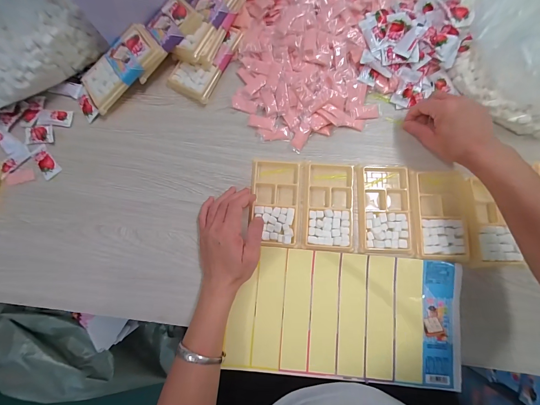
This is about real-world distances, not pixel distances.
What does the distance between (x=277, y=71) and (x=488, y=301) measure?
1.538ft

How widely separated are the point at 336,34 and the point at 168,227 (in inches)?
16.01

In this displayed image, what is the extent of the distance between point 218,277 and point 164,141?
244 mm

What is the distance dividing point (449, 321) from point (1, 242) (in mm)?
685

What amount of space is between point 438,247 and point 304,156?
241 millimetres

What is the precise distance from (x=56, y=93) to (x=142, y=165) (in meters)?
0.205

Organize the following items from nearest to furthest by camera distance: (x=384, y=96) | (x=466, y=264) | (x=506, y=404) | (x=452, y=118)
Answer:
1. (x=452, y=118)
2. (x=466, y=264)
3. (x=384, y=96)
4. (x=506, y=404)

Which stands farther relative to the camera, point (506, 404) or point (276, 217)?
point (506, 404)

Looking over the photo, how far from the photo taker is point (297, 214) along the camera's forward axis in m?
0.389

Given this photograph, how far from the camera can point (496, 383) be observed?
797 mm

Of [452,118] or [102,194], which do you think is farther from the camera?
[102,194]

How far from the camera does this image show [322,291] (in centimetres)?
38.1

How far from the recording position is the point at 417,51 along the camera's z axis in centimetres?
40.3

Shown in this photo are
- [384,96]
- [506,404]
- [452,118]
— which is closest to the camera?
[452,118]

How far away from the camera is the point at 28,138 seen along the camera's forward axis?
43.3 cm

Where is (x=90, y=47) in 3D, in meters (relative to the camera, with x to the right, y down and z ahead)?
(-0.293, -0.254, 0.421)

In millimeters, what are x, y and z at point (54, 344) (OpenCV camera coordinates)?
(-641, 425, 767)

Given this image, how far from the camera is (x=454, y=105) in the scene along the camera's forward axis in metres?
0.342

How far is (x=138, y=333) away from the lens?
86.2 cm

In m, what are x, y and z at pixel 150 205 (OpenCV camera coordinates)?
(-0.186, 0.004, 0.403)

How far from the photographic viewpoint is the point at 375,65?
1.346ft

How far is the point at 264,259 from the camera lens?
385 mm
